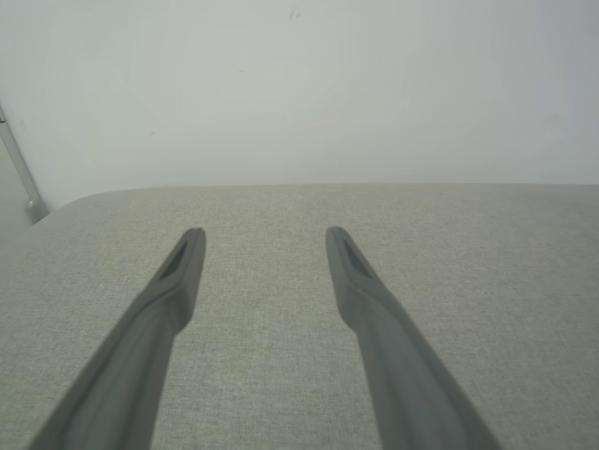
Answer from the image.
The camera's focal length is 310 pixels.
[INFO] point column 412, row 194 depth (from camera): 45.5 centimeters
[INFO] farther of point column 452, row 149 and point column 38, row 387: Point column 452, row 149
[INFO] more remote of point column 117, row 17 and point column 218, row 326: Point column 117, row 17
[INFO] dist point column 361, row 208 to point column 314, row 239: 10.1 centimeters
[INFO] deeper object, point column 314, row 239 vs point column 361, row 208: Point column 361, row 208
